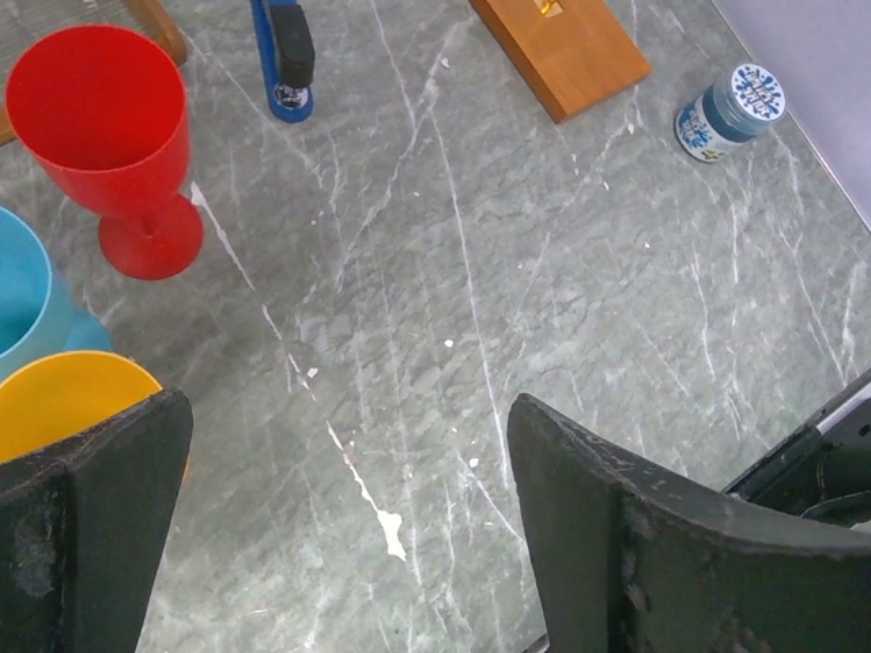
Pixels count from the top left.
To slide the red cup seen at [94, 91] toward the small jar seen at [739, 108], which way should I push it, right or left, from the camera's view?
Right.
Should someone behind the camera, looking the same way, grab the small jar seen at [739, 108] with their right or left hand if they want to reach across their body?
Left.
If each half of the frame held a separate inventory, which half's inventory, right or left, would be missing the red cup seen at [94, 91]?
Right.
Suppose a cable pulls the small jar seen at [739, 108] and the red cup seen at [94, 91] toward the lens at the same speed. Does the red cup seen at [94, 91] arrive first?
Yes.
